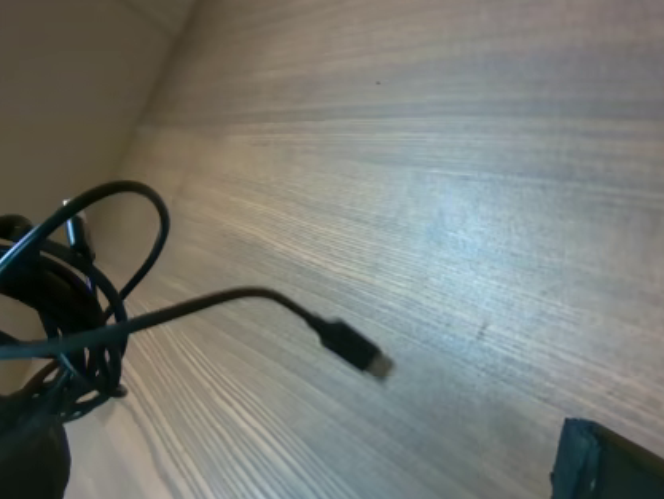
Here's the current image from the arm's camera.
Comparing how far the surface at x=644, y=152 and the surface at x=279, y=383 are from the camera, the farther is the surface at x=279, y=383.
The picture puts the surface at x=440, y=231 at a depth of 0.362 metres.
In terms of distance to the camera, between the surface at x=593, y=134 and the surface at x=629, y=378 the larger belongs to the surface at x=593, y=134.
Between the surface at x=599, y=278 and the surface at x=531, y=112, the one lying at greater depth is the surface at x=531, y=112.
